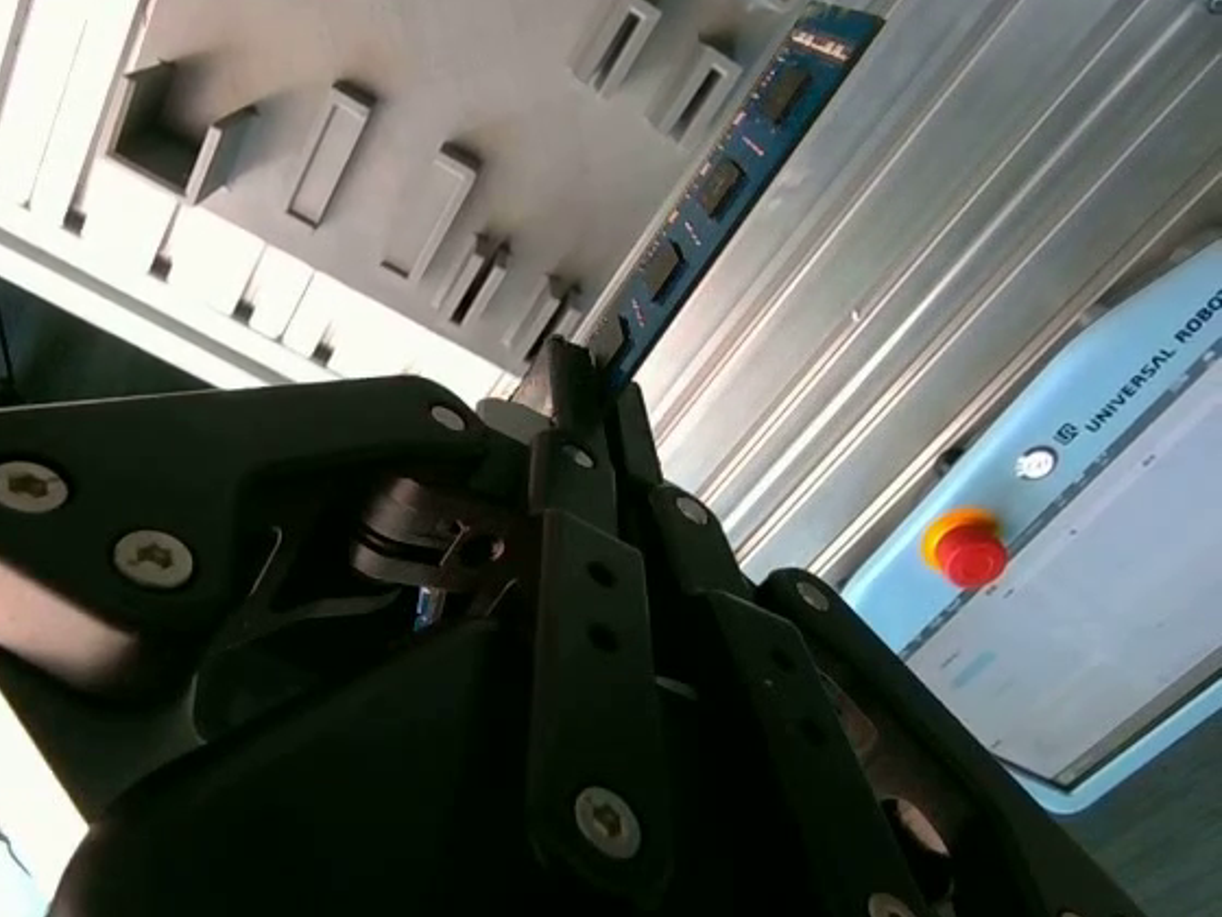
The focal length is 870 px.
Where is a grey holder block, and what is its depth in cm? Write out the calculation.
Position in the image: (618, 36)
Edges: (587, 83), (643, 0)
Apparent span = sqrt((643 - 587)**2 + (83 - 0)**2) = 100 px
Real span ~ 3.7 cm
Distance = focal length * real span / apparent span = 870 * 3.7 / 100 = 32.2 cm
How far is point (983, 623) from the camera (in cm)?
43.8
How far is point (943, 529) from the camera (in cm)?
40.6
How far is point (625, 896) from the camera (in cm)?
6.5
